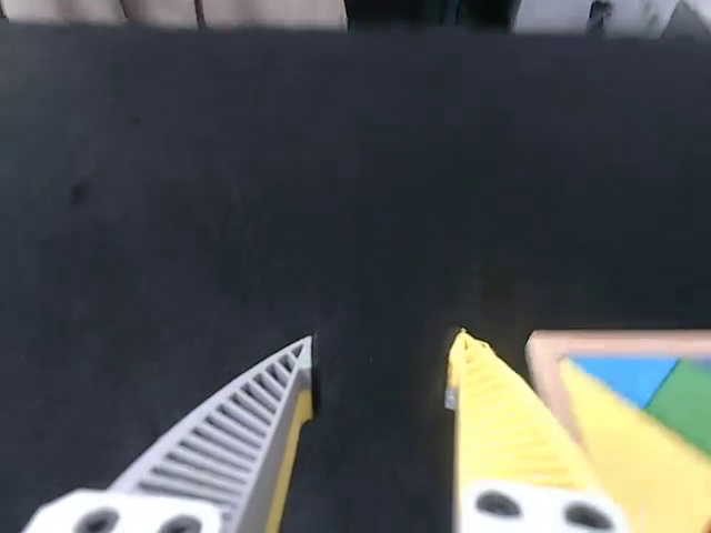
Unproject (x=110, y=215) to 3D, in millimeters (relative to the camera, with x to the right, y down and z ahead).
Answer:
(-130, -25, 283)

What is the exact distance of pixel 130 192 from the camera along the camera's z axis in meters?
0.294

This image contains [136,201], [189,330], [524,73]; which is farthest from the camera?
[524,73]

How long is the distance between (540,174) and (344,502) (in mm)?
212

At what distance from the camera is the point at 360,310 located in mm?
244

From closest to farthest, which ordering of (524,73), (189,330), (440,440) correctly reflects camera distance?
(440,440) → (189,330) → (524,73)

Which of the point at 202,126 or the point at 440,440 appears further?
the point at 202,126

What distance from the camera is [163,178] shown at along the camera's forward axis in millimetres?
301

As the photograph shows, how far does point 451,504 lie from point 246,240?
0.526 ft

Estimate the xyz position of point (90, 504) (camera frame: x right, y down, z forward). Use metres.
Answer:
(-0.035, 0.034, 0.070)

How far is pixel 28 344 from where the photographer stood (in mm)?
236

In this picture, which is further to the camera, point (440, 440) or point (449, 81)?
point (449, 81)

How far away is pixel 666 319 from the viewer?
239 mm

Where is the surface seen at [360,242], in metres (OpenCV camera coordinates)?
(0.009, -0.009, 0.270)

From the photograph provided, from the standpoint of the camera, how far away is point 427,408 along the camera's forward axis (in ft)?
0.703

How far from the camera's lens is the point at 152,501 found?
2.79 inches

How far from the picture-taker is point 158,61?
1.231ft

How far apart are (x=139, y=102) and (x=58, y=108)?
0.054 m

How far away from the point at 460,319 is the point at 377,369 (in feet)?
0.157

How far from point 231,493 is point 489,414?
49mm

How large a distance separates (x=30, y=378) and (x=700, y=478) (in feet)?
0.919

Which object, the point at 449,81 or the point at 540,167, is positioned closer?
the point at 540,167

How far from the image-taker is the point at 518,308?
9.60 inches
